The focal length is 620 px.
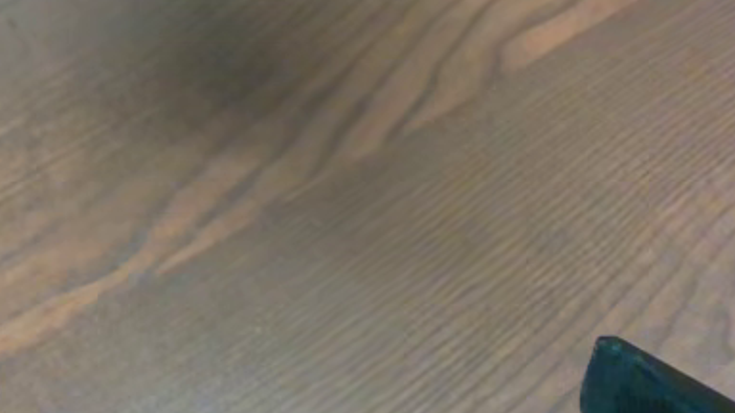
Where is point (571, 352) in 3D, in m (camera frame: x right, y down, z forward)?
(0.099, 0.072, 0.333)

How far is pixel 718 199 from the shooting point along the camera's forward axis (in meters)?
0.362

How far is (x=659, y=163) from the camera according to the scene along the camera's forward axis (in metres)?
0.363

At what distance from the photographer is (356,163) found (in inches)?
13.45

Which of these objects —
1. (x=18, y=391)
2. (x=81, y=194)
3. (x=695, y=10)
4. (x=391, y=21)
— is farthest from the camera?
(x=695, y=10)

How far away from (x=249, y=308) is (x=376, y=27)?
0.578 ft

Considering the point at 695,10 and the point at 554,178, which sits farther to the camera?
the point at 695,10

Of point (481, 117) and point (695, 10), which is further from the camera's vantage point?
point (695, 10)

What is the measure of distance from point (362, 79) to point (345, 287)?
0.118 meters

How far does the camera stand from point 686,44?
38.3cm

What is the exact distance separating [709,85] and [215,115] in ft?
0.921

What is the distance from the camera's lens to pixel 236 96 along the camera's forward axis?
1.123 ft

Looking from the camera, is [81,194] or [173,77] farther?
[173,77]

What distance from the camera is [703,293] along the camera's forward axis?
348mm

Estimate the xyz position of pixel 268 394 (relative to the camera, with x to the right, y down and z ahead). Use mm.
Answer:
(-49, 92, 310)

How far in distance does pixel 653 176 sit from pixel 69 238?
31.6 cm

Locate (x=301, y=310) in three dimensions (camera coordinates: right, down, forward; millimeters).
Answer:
(-35, 53, 320)

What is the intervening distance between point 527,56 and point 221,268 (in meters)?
0.212

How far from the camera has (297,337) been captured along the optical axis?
1.041 feet

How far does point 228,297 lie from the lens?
1.041 feet

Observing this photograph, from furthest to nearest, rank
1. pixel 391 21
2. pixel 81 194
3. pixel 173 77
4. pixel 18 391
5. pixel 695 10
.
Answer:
pixel 695 10, pixel 391 21, pixel 173 77, pixel 81 194, pixel 18 391

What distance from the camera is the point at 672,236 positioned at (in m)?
0.354

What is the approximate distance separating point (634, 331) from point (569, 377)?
42 millimetres
